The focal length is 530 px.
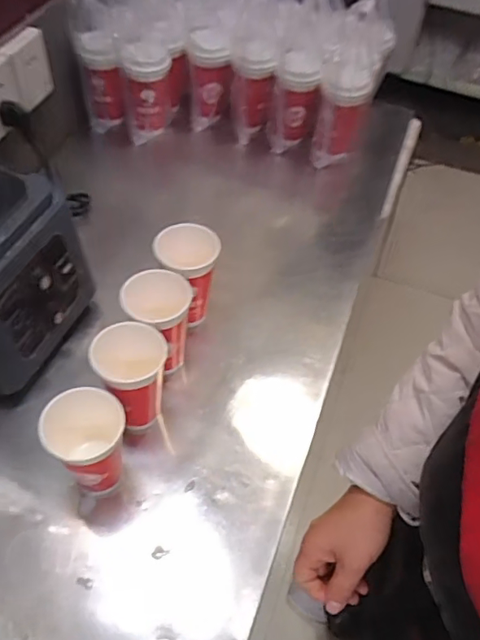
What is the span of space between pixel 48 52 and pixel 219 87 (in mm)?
344

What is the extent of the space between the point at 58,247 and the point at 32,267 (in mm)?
57

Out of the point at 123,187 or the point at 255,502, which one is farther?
the point at 123,187

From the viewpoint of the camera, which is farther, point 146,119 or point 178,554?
point 146,119

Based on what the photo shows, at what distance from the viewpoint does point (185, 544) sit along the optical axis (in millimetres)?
588

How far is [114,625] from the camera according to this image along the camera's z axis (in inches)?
21.20

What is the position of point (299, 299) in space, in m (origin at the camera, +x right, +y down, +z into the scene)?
(0.092, -0.028, 0.834)

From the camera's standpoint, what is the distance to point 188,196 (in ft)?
4.239

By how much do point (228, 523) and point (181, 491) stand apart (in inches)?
2.66

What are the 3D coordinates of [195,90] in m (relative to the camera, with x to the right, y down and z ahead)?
(-0.090, -0.446, 1.116)

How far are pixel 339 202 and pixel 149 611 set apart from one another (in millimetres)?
963

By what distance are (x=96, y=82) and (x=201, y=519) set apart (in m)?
0.813

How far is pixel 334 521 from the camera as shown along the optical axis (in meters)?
0.434

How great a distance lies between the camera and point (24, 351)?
2.110 feet

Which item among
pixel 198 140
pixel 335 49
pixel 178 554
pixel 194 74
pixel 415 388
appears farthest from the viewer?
pixel 198 140

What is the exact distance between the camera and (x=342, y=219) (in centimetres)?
100.2

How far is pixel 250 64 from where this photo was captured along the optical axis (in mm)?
1090

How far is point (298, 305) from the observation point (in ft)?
2.709

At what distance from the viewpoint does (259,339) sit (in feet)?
2.563

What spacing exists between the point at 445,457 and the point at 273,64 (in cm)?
97.7

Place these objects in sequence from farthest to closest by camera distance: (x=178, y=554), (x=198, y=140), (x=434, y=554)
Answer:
1. (x=198, y=140)
2. (x=178, y=554)
3. (x=434, y=554)

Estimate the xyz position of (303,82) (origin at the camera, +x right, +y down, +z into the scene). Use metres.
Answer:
(0.119, -0.447, 1.095)
